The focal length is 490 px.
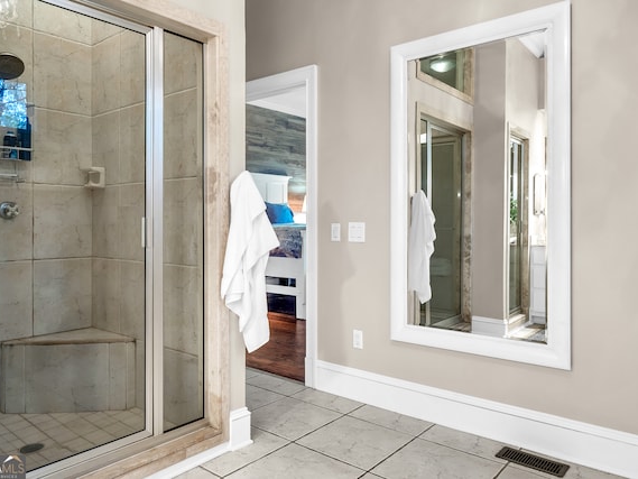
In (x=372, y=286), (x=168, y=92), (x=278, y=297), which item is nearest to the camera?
(x=168, y=92)

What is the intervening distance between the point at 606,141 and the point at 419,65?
1.12 m

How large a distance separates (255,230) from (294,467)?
3.76 ft

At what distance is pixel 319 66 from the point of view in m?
3.35

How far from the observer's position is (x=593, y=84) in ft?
7.63

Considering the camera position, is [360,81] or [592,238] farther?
[360,81]

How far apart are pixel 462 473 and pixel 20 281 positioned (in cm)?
220

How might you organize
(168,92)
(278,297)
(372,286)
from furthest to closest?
(278,297), (372,286), (168,92)

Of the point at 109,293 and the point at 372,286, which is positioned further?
the point at 372,286

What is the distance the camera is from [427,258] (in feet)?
9.59

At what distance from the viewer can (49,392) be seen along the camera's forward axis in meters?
2.27

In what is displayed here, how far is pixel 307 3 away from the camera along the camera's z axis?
3.40 m

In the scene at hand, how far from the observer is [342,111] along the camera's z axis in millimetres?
3235

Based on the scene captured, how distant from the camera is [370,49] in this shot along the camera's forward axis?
309cm

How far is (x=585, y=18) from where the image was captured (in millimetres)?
2347

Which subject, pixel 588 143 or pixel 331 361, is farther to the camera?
pixel 331 361

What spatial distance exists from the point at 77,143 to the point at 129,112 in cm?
29

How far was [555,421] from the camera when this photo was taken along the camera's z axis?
95.9 inches

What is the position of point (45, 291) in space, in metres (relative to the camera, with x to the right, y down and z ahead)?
(-1.29, 0.24, 2.27)

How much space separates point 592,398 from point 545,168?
1.14m

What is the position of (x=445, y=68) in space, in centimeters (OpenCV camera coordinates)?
(73, -98, 282)

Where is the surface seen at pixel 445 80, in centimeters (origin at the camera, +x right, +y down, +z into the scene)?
(73, -92, 283)

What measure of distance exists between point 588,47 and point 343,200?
158cm
